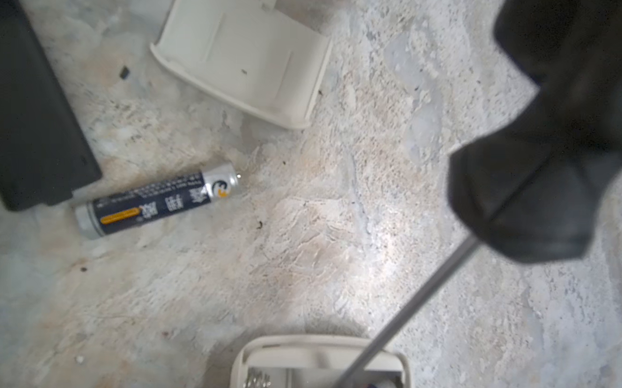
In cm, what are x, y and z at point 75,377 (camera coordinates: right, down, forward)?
(-6.6, 4.8, 8.3)

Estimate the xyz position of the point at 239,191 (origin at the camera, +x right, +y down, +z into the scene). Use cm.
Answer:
(-2.3, 0.0, 10.3)

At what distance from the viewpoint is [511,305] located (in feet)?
0.424

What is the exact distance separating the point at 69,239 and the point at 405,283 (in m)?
0.109

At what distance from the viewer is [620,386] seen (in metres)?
0.143

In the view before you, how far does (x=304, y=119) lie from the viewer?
109 mm

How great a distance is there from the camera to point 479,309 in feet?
0.407

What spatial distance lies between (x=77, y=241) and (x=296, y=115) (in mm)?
74

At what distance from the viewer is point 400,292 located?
0.115 metres

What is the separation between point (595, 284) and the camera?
0.145m

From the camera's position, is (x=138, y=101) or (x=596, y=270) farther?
(x=596, y=270)

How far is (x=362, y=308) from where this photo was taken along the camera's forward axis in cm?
11.0

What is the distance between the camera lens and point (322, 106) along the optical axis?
115 millimetres

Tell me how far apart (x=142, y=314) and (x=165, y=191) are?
1.39 inches

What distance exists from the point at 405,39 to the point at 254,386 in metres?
0.127

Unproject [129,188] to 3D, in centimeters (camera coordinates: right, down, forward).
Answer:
(-5.4, -0.1, 9.4)

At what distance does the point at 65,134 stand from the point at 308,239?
0.247 ft

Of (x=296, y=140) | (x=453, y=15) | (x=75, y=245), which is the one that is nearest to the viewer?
(x=75, y=245)

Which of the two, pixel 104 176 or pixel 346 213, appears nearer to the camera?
pixel 104 176

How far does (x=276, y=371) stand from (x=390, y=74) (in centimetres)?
10.6

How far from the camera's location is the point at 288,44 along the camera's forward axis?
0.112 m

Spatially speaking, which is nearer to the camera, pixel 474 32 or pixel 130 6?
pixel 130 6

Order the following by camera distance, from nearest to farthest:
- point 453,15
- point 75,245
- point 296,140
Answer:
point 75,245
point 296,140
point 453,15
